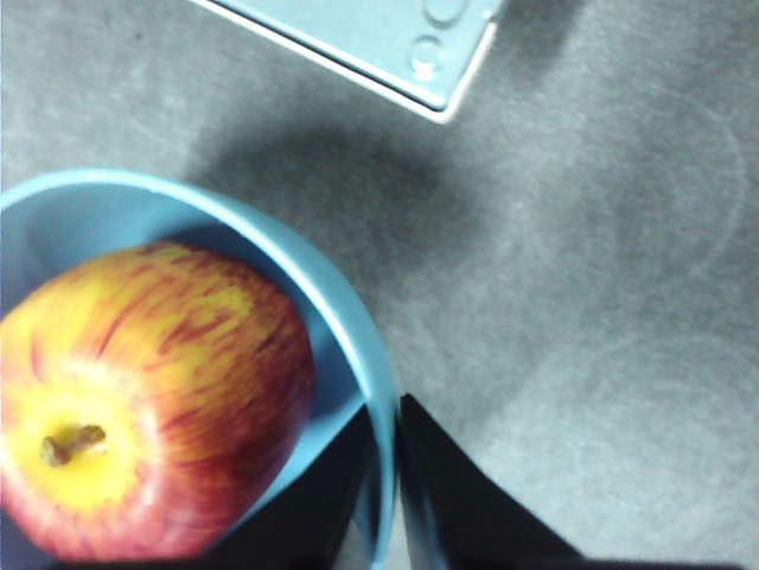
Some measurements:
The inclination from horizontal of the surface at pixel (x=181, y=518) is 36°.
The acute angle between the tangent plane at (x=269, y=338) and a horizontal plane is 77°.
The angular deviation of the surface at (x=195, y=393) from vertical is 50°.
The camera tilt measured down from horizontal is 71°.
